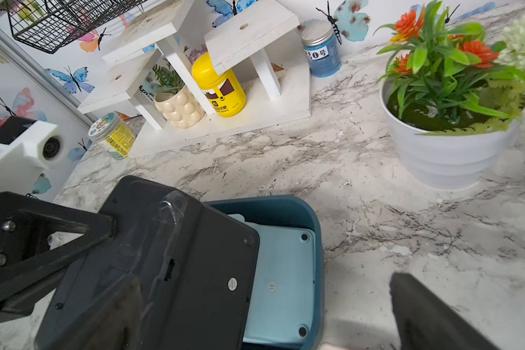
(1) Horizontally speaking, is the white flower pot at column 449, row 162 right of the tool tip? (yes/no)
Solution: yes
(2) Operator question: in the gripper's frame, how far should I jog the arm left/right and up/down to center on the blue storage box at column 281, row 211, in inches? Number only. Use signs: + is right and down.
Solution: (1.1, 5.6)
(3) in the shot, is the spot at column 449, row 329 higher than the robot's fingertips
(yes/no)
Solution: no
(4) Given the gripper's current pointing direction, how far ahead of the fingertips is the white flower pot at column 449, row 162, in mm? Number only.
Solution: 167
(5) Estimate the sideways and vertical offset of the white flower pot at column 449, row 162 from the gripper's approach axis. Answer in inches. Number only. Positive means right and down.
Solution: (7.4, 1.8)
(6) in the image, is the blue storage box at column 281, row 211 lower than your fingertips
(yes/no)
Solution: no
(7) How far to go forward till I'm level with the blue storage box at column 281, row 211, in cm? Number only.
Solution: 21.0
